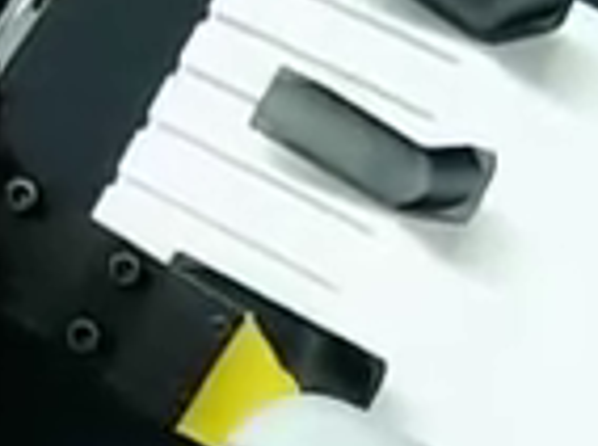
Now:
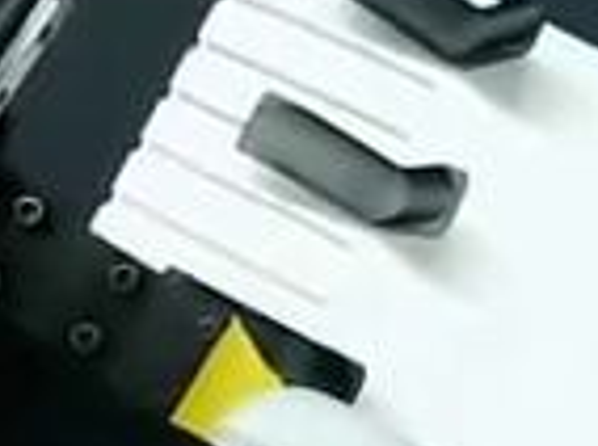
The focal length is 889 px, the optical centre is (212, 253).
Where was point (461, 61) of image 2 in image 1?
[486, 36]
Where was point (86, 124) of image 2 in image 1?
[87, 100]
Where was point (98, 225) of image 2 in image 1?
[101, 210]
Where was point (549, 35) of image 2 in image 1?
[579, 11]
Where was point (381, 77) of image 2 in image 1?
[402, 53]
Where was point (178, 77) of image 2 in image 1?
[188, 52]
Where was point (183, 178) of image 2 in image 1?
[192, 158]
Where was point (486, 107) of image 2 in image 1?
[512, 84]
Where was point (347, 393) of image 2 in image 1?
[366, 393]
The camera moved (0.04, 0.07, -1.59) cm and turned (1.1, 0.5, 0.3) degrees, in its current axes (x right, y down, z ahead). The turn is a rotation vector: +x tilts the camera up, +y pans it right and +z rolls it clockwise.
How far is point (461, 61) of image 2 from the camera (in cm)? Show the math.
In image 1: (486, 36)
Lens distortion: too large to triangulate
Depth ~ 26.9 cm
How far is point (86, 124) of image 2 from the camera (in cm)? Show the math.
In image 1: (87, 100)
Lens distortion: small
Without the rotation = (87, 100) rotated by (-1.1, -0.5, -0.3) degrees = (79, 118)
Parallax in x = 79 - 86 = -7 px, too small to triangulate
Depth ~ 30.9 cm
